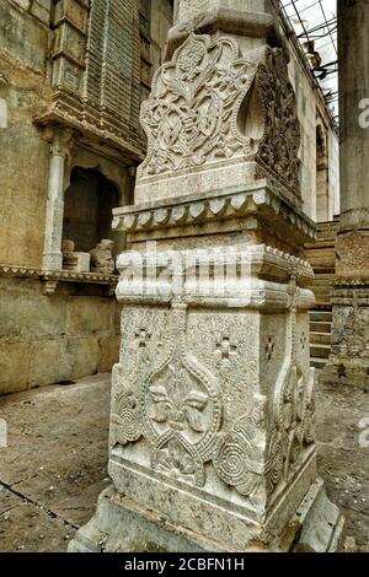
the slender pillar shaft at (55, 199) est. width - 14.1 cm.
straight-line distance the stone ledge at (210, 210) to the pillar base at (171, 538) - 88.3 cm.
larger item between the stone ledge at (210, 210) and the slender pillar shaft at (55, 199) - The slender pillar shaft.
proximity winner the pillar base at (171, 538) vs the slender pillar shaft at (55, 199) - The pillar base.
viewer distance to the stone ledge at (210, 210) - 106.4 cm.
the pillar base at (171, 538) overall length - 75.5 cm.
